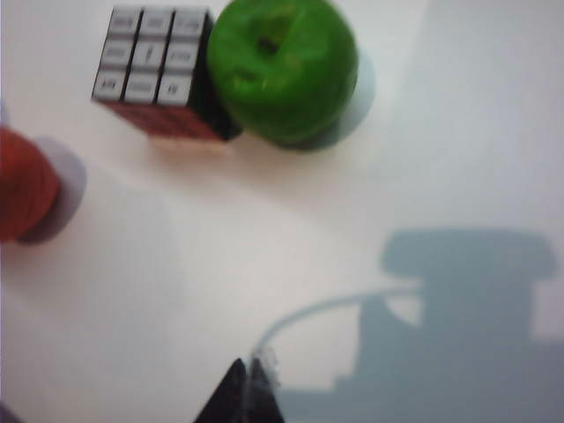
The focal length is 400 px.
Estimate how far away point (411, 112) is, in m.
0.243
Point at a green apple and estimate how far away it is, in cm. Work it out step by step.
Position in the image: (283, 56)
Edge pixels: (210, 73), (357, 73)
Size in the image = 357 - 210 = 147 px
Physical size ≈ 7.5 cm
Depth = focal length × physical size / size in the image = 400 × 7.5 / 147 = 20.4 cm
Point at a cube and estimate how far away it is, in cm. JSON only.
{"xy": [153, 81], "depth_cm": 21.0}
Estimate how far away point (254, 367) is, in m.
0.235
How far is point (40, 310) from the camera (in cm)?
26.6
